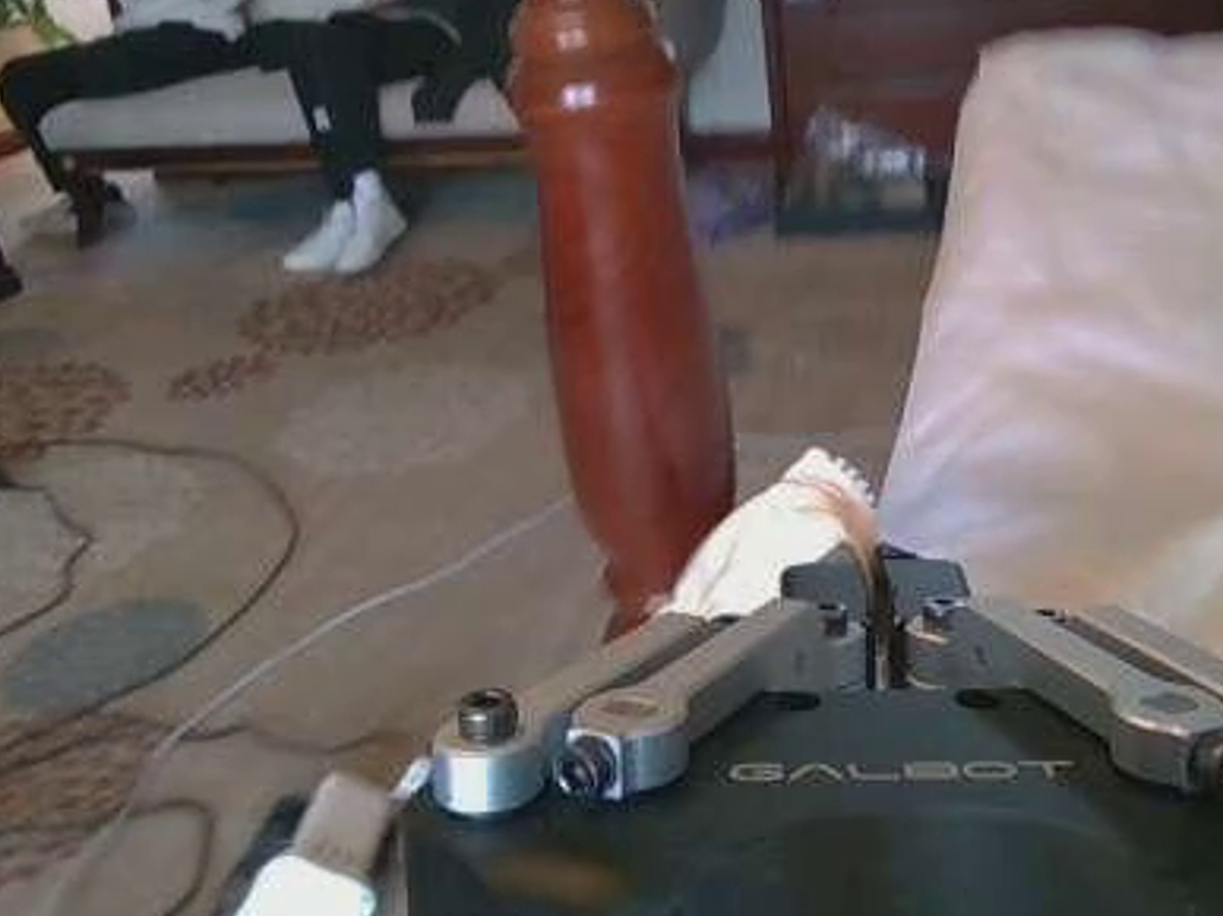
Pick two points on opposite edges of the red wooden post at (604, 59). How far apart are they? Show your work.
Actual size ≈ 7.4 cm
Endpoints: (515, 74), (661, 50)
Size in the image = √((661 − 515)² + (74 − 50)²) = 148 px
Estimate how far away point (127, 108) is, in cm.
329.4
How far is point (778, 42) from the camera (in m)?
3.194
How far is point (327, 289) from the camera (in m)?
2.923
